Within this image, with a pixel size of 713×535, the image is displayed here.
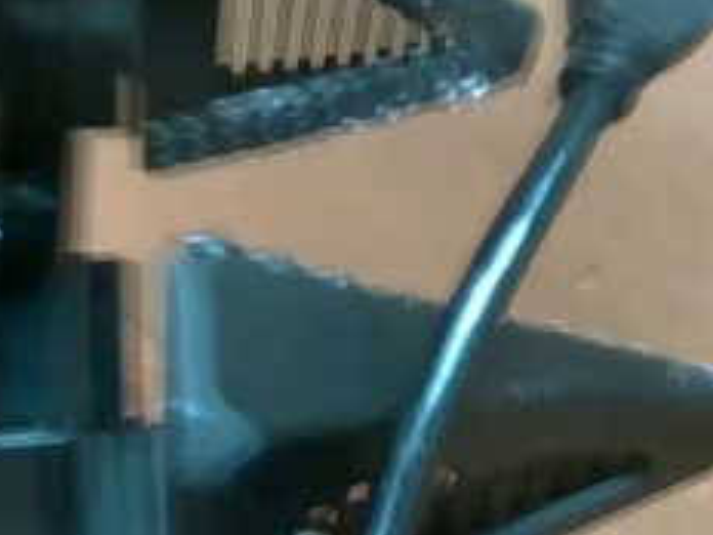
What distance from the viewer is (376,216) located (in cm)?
56.5

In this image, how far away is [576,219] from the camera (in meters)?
0.496

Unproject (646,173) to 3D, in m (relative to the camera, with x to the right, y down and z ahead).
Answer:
(0.134, -0.043, 0.459)

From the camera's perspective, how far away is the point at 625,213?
0.478 meters

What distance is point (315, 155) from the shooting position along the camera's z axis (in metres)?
0.560

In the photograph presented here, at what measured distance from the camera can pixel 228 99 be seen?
0.177 meters

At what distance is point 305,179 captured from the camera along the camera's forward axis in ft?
1.887

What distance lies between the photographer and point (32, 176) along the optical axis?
11.0 centimetres

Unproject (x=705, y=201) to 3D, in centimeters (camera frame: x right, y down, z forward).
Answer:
(15.9, -3.0, 45.2)

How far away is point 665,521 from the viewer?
597 mm

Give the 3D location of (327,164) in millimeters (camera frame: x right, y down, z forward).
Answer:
(-16, -58, 560)

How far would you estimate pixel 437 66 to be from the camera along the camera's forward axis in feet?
0.600
